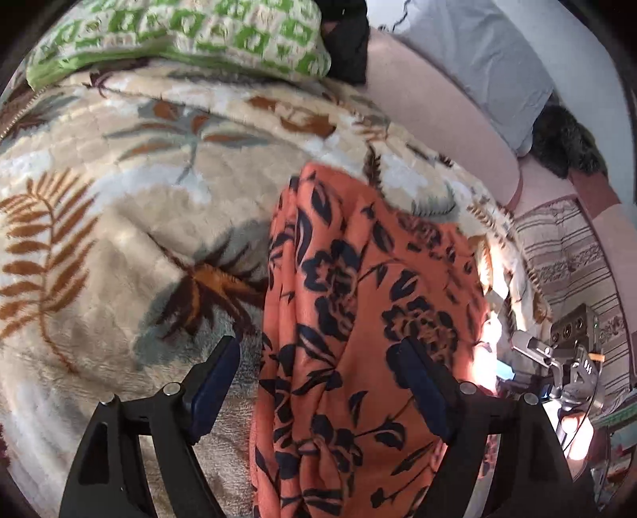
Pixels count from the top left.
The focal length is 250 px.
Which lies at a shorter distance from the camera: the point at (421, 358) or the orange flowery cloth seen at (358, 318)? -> the point at (421, 358)
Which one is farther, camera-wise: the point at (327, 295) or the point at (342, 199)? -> the point at (342, 199)
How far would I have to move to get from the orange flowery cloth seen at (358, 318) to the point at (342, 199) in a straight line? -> 80 mm
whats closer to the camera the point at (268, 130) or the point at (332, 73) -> the point at (268, 130)
